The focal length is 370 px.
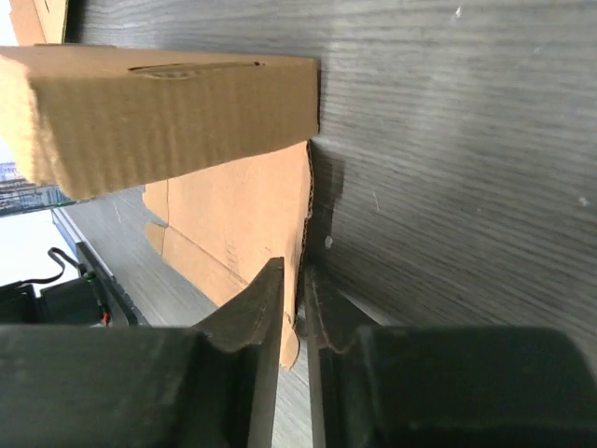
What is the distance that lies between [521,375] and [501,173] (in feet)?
0.23

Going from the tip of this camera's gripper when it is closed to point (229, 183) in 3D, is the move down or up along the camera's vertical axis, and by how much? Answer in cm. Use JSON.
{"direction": "up", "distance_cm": 3.8}

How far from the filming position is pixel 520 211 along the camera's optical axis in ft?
0.29

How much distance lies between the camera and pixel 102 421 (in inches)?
1.17

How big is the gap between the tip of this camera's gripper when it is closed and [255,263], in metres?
0.04

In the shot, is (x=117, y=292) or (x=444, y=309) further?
(x=117, y=292)

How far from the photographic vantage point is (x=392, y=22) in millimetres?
102

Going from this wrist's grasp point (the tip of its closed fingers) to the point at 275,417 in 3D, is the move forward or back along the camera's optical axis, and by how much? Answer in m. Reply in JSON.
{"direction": "forward", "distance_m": 0.057}

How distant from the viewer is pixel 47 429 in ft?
0.10

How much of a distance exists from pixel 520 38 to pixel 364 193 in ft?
0.20

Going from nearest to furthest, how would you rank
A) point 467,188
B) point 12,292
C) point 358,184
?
1. point 467,188
2. point 358,184
3. point 12,292

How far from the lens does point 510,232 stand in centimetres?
9.2

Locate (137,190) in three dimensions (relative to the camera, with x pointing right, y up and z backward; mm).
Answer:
(-129, 26, -289)

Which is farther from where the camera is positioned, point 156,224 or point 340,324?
point 156,224

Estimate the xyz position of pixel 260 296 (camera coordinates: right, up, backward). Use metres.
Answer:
(-0.011, -0.020, -0.101)

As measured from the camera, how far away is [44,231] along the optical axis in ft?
2.18

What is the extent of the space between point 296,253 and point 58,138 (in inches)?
3.70

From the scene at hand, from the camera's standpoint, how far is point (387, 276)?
0.12 m

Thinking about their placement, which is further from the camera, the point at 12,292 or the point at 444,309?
the point at 12,292

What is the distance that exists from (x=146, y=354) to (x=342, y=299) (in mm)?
72

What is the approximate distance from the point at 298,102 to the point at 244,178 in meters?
0.06

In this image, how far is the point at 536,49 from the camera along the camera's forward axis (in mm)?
79

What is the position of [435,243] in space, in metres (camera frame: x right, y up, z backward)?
(0.040, -0.006, -0.108)

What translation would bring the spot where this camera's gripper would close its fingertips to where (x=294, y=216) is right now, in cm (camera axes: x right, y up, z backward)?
(0.0, 2.1, 0.0)

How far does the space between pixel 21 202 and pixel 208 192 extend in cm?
27.2

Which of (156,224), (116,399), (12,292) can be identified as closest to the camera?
(116,399)

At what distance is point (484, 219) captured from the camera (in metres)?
0.10
